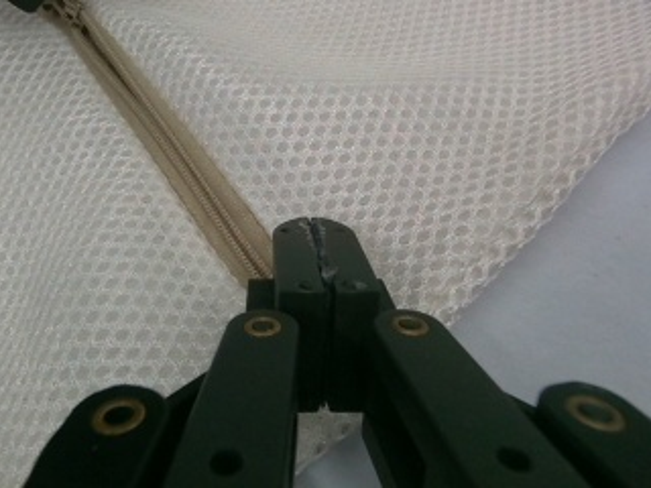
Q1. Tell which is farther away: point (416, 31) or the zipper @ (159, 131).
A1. I'd go with point (416, 31).

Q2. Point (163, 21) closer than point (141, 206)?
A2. nope

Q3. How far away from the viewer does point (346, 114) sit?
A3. Around 4.2 inches.

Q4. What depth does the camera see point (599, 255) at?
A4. I'd estimate 4.3 inches.

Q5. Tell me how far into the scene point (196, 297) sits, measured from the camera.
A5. Maybe 3.5 inches.

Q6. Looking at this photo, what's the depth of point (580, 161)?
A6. Close to 4.6 inches.

